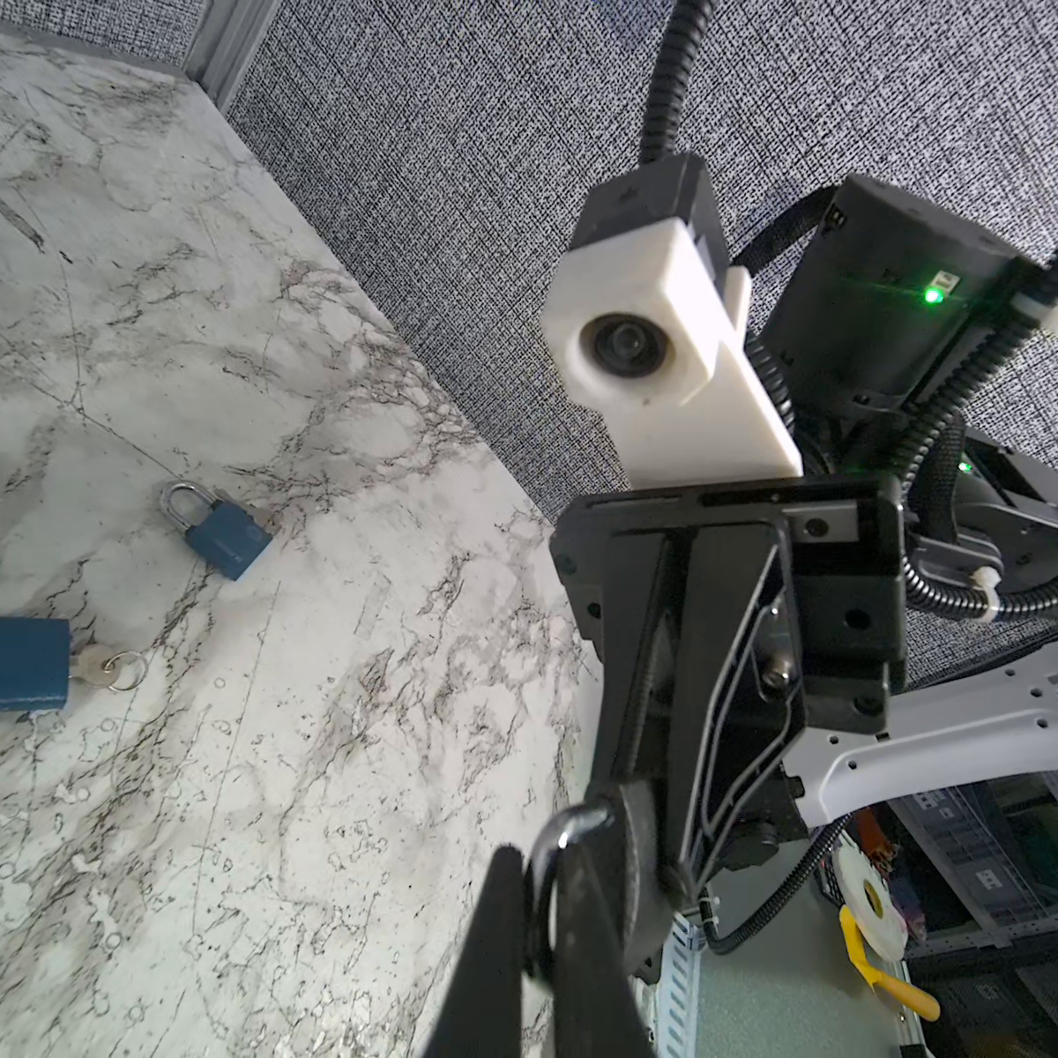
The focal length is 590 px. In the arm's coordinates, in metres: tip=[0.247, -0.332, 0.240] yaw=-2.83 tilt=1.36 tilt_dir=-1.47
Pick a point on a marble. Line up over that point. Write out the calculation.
Marble: pixel (11, 306)
Spot straight below the gripper: below the picture
Gap right in the picture ≈ -0.180 m
Gap up in the picture ≈ 0.295 m
Picture right, in the arm's axes = (cos(yaw), sin(yaw)) = (cos(-2.83), sin(-2.83)) = (-0.952, -0.307)
Picture up, in the arm's axes = (-sin(yaw), cos(yaw)) = (0.307, -0.952)
Move = gap right × picture right + gap up × picture up = -0.180 × (-0.952, -0.307) + 0.295 × (0.307, -0.952) = (0.262, -0.226) m
Target = tip + move = (0.247, -0.332) + (0.262, -0.226) = (0.509, -0.558) m
Length of the move = √(0.262² + (-0.226)²) = 0.346 m
Lined up before moving (within 0.02 m)? 0.346 ≥ 0.02, so no
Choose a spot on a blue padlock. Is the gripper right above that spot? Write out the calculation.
Blue padlock: pixel (228, 538)
Spot straight below the gripper: below the picture
Gap right in the picture ≈ -0.029 m
Gap up in the picture ≈ 0.219 m
Picture right, in the arm's axes = (cos(yaw), sin(yaw)) = (cos(-2.83), sin(-2.83)) = (-0.952, -0.307)
Picture up, in the arm's axes = (-sin(yaw), cos(yaw)) = (0.307, -0.952)
Move = gap right × picture right + gap up × picture up = -0.029 × (-0.952, -0.307) + 0.219 × (0.307, -0.952) = (0.095, -0.200) m
Target = tip + move = (0.247, -0.332) + (0.095, -0.200) = (0.342, -0.532) m
Length of the move = √(0.095² + (-0.200)²) = 0.221 m
Lined up (within 0.02 m)? 0.221 ≥ 0.02, so no
